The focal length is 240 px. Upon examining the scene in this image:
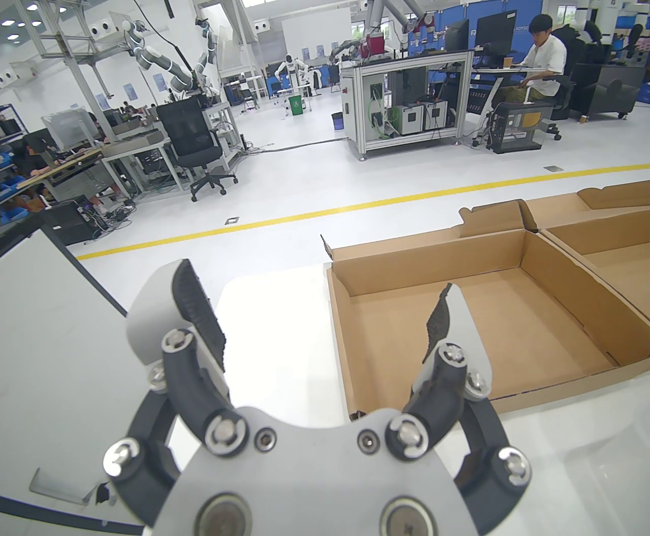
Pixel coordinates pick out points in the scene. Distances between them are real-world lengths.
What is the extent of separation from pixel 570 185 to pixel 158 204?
4.274m

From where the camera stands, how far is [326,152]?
3318mm

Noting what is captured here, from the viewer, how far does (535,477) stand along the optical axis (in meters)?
0.194

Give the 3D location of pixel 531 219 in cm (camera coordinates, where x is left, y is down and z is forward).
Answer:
(-34.0, -8.3, 36.8)

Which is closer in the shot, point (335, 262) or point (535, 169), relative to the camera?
point (335, 262)

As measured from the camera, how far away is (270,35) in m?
5.146

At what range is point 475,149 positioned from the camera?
2598 mm

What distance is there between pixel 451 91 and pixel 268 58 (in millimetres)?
4787

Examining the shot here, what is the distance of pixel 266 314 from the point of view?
1.381 ft

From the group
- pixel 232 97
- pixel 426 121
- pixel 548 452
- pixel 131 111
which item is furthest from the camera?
pixel 232 97

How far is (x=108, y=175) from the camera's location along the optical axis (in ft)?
10.827

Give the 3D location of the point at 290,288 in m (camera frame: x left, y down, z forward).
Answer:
(0.049, 0.033, 0.459)

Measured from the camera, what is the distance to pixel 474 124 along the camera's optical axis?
9.358ft

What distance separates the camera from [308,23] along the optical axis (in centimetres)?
481.6

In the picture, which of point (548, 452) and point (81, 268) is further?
point (81, 268)

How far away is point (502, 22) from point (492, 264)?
316.8cm

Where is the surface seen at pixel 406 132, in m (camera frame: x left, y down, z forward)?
(-1.051, -1.625, 2.784)

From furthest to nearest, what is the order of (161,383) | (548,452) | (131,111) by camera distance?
(131,111) → (548,452) → (161,383)

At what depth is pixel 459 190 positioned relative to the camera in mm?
2009

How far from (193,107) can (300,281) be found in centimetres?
324.4

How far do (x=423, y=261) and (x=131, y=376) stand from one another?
637 millimetres

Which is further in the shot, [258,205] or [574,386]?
[258,205]

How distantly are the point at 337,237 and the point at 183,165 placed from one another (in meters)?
2.199
